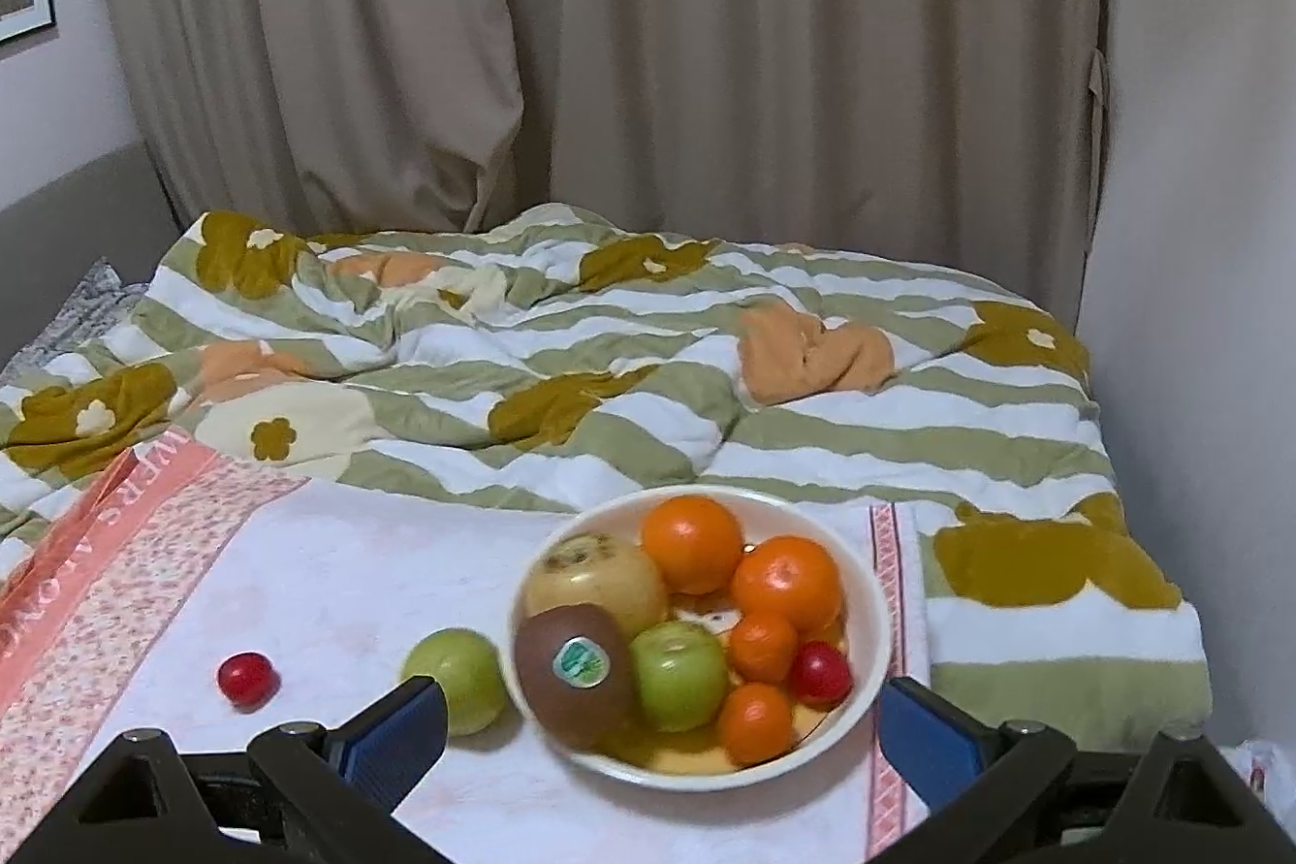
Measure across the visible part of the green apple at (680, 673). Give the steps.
True size: about 5.1 cm
Endpoints: (672, 622), (690, 729)
Apparent size = sqrt((690 - 672)^2 + (729 - 622)^2) = 109 px
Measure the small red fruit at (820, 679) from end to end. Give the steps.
True size: about 3.1 cm
Endpoints: (812, 707), (832, 646)
Apparent size = sqrt((832 - 812)^2 + (707 - 646)^2) = 64 px
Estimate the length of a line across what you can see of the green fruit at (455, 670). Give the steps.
True size: about 5.3 cm
Endpoints: (427, 636), (495, 718)
Apparent size = sqrt((495 - 427)^2 + (718 - 636)^2) = 107 px
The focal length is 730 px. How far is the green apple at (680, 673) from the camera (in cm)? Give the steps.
Depth = focal length * true size / apparent size = 730 * 5.1 / 109 = 34.2 cm
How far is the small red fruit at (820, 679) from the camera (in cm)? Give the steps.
Depth = focal length * true size / apparent size = 730 * 3.1 / 64 = 35.4 cm
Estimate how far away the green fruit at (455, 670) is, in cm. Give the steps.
Depth = focal length * true size / apparent size = 730 * 5.3 / 107 = 36.2 cm
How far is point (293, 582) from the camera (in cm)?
44.0
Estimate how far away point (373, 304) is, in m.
1.13
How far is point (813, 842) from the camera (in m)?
0.30
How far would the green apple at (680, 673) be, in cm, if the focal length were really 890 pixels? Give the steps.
Depth = focal length * true size / apparent size = 890 * 5.1 / 109 = 41.6 cm
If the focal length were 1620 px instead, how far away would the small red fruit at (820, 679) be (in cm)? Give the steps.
Depth = focal length * true size / apparent size = 1620 * 3.1 / 64 = 78.5 cm
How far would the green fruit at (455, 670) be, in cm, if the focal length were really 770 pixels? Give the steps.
Depth = focal length * true size / apparent size = 770 * 5.3 / 107 = 38.1 cm
